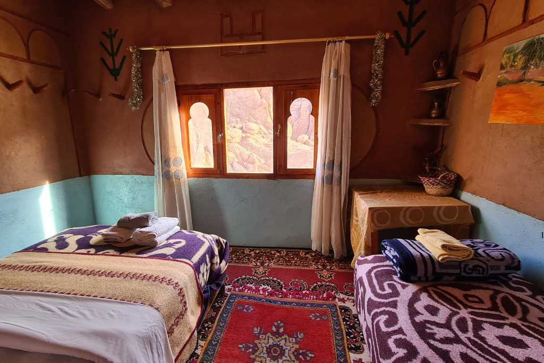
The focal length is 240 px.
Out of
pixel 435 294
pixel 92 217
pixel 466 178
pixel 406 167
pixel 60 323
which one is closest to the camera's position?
pixel 60 323

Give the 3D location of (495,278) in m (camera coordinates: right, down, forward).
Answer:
(1.31, 0.57, 1.43)

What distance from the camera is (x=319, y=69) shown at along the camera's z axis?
2666 millimetres

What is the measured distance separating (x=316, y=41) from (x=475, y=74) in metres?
1.46

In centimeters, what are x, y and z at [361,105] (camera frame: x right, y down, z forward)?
(98, -83, 268)

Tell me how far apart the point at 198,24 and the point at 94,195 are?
2.63 metres

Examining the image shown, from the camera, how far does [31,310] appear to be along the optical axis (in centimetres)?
113

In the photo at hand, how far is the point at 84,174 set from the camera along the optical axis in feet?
10.7

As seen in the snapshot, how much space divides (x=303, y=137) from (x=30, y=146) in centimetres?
298

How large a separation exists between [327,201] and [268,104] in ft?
4.26

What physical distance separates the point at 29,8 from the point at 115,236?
2.76 metres

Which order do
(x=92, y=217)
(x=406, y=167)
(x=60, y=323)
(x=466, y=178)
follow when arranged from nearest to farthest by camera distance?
(x=60, y=323) < (x=466, y=178) < (x=406, y=167) < (x=92, y=217)

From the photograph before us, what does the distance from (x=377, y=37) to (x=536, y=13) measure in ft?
3.77

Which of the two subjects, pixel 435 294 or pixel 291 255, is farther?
pixel 291 255

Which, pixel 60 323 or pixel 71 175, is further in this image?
pixel 71 175

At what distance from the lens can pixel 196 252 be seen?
1.77 metres

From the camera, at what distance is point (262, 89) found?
112 inches

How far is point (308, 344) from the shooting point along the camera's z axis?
65.7 inches

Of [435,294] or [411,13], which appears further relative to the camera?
[411,13]

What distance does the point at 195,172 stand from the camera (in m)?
3.09

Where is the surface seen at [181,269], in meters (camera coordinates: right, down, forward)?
(-0.57, 0.55, 1.54)

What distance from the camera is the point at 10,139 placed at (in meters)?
2.47

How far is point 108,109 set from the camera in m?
3.13
